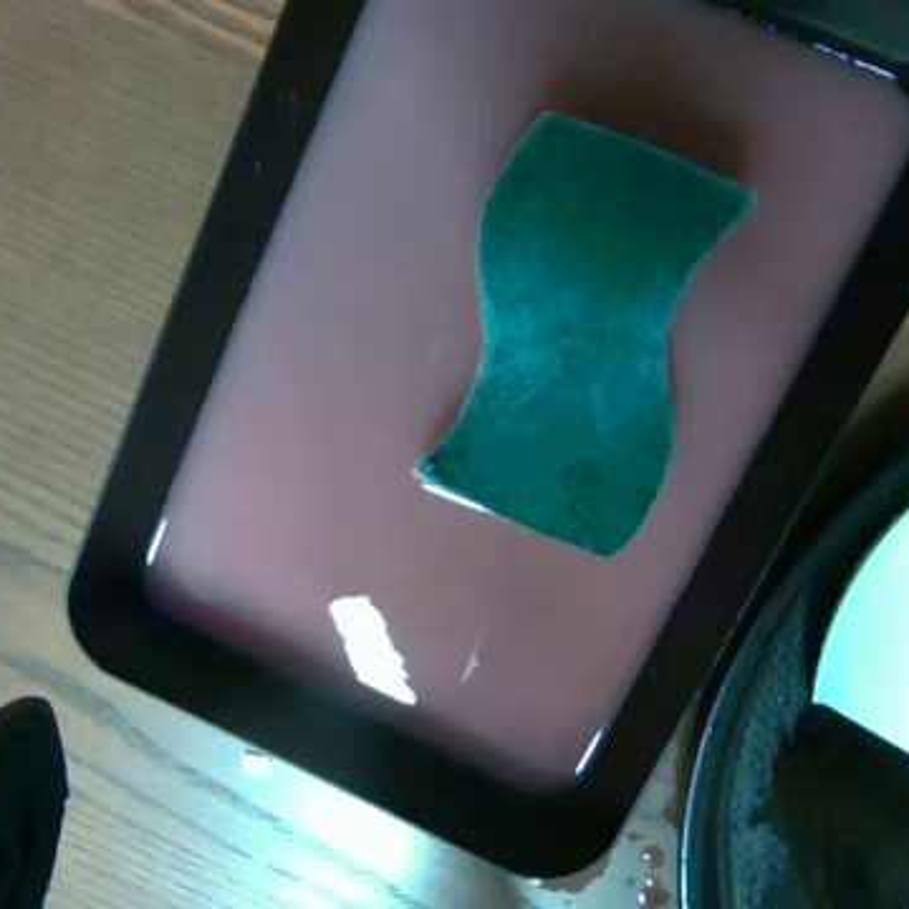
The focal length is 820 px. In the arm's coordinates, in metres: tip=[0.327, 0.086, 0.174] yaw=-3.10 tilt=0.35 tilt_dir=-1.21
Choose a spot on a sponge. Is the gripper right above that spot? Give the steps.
Sponge: at (589, 332)
Going straight down, the gripper lands at: (475, 506)
Error right in the image ≈ 0.031 m
Error up in the image ≈ 0.052 m
Image right, in the arm's axes = (cos(yaw), sin(yaw)) = (cos(-3.10), sin(-3.10)) = (-0.999, -0.042)
Image up, in the arm's axes = (-sin(yaw), cos(yaw)) = (0.042, -0.999)
Move = error right × image right + error up × image up = 0.031 × (-0.999, -0.042) + 0.052 × (0.042, -0.999) = (-0.029, -0.053) m
New position = tip + move = (0.327, 0.086) + (-0.029, -0.053) = (0.298, 0.033) m
Length of the move = √((-0.029)² + (-0.053)²) = 0.060 m
Lined up (within 0.02 m)? 0.060 ≥ 0.02, so no
